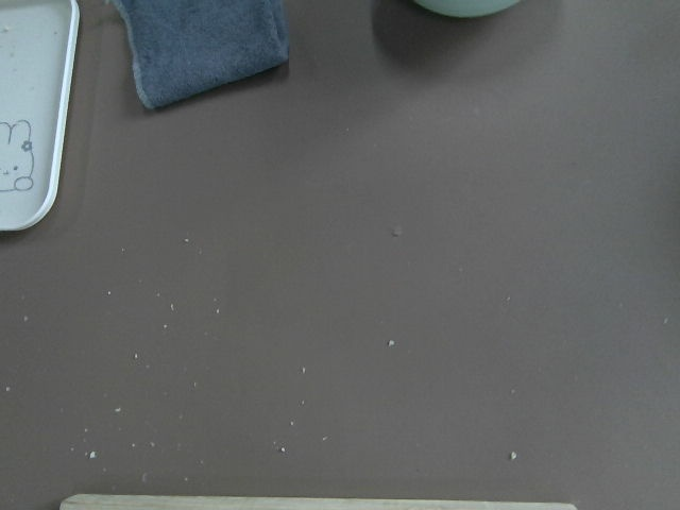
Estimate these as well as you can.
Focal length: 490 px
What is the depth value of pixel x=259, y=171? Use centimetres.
Somewhere near 36.8 cm.

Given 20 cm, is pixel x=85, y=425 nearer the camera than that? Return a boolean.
False

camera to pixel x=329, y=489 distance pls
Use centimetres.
The depth is 31.6 cm.

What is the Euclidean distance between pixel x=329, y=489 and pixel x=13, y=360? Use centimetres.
Best guess: 26.3 cm.

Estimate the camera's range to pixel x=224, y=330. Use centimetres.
Close to 35.0 cm.

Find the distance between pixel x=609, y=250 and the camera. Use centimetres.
Pixel x=609, y=250 sits about 31.2 cm away.

